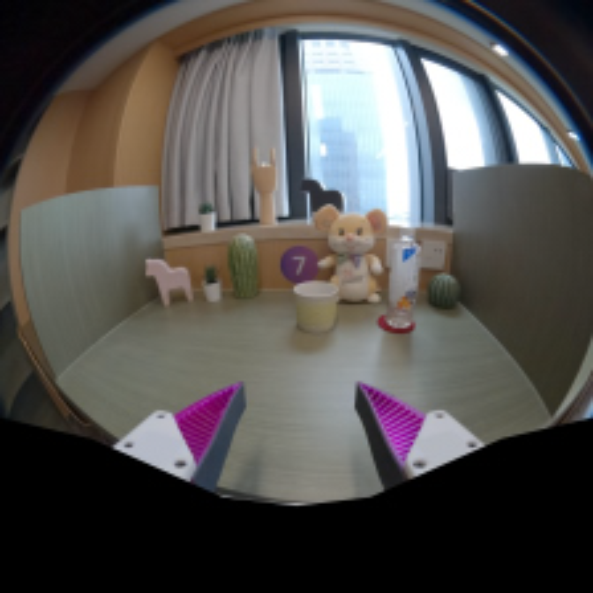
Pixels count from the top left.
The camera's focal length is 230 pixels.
Q: What's the range from the camera to the spot at pixel (x=461, y=176)?
Options: 46.3 centimetres | 26.4 centimetres
A: 46.3 centimetres
Q: Distance of the spot at pixel (x=345, y=223) relative to the spot at pixel (x=430, y=295)?
Options: 15.0 centimetres | 30.7 centimetres
A: 30.7 centimetres
Q: Which one is closer up, the spot at pixel (x=401, y=112) or the spot at pixel (x=123, y=165)?
Options: the spot at pixel (x=123, y=165) | the spot at pixel (x=401, y=112)
A: the spot at pixel (x=123, y=165)
Q: Tell me how far it is between the spot at pixel (x=461, y=176) and the spot at pixel (x=326, y=454).
Options: 34.7 centimetres | 72.5 centimetres | 16.6 centimetres | 7.9 centimetres
A: 72.5 centimetres
Q: Checking: how far is the spot at pixel (x=157, y=289) from my camera right now?
Options: 72.6 centimetres | 35.4 centimetres
A: 72.6 centimetres
